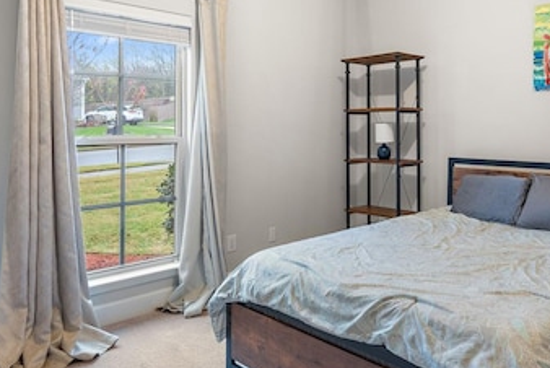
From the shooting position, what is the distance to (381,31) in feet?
14.3

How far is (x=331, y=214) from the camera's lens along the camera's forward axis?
4559 mm

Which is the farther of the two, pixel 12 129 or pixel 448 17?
pixel 448 17

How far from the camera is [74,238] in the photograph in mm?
3017

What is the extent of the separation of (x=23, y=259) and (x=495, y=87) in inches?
127

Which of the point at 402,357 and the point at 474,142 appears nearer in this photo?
the point at 402,357

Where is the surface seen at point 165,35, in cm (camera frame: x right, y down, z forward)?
(-73, -103, 353)

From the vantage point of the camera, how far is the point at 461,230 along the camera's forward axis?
9.64 feet

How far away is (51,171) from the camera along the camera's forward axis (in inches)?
115

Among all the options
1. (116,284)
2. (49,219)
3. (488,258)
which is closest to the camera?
(488,258)

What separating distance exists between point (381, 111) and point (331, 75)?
716 mm

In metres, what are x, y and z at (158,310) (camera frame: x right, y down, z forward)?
(-0.76, 0.84, 3.64)

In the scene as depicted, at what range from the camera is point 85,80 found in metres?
3.36

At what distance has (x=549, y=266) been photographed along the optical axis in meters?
2.12

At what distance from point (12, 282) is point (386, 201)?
2.89 metres

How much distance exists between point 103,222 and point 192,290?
0.76 metres

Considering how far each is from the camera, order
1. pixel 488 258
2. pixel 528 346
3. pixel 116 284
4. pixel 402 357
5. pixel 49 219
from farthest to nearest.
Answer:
pixel 116 284
pixel 49 219
pixel 488 258
pixel 402 357
pixel 528 346

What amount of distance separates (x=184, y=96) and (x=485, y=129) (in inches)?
89.5

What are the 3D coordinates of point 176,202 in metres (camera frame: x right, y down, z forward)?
(-0.67, 0.12, 3.73)

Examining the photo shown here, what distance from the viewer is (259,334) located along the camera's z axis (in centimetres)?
238

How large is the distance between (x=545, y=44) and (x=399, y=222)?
1.65 metres

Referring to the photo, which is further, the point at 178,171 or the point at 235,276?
the point at 178,171

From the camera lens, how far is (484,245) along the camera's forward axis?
101 inches
